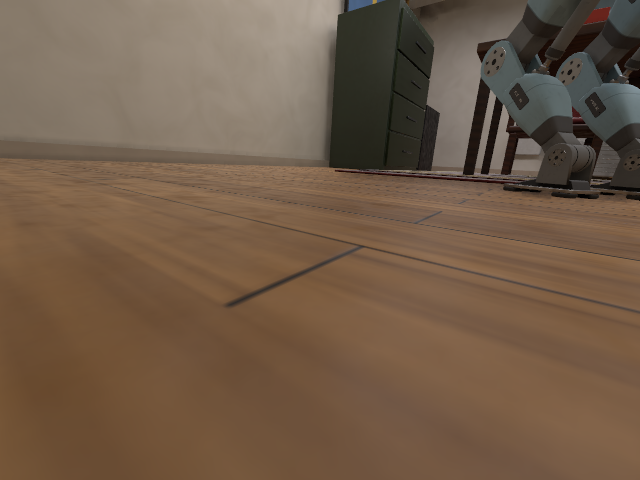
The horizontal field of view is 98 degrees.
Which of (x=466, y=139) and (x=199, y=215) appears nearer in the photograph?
(x=199, y=215)

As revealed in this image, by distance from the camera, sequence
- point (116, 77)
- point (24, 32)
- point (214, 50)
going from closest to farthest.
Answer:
1. point (24, 32)
2. point (116, 77)
3. point (214, 50)

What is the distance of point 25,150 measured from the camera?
4.941ft

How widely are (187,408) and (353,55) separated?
3816 millimetres

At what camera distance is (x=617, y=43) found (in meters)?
0.938

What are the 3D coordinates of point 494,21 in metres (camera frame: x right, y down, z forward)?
(2.959, -3.705, 4.687)

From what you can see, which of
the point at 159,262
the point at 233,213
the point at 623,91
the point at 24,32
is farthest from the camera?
the point at 24,32

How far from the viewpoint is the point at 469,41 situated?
16.212 ft

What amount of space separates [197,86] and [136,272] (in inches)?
101.77

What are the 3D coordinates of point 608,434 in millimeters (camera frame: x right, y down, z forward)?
(75, 50, 72)

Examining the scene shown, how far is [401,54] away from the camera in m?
2.985

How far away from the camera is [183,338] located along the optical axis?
10.0 cm

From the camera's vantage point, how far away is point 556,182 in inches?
32.44

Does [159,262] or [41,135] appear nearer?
[159,262]

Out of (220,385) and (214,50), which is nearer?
(220,385)

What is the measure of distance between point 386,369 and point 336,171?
180.4 cm

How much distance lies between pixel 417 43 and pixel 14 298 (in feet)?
13.170

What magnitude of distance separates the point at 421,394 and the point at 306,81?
366.1cm

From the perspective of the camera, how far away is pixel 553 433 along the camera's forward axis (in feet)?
0.233

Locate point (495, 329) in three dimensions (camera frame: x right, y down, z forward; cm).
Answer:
(7.4, 3.8, 11.6)

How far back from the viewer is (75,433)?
0.213 ft

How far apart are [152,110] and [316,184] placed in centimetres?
186.5

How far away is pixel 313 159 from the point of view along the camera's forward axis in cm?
360.0
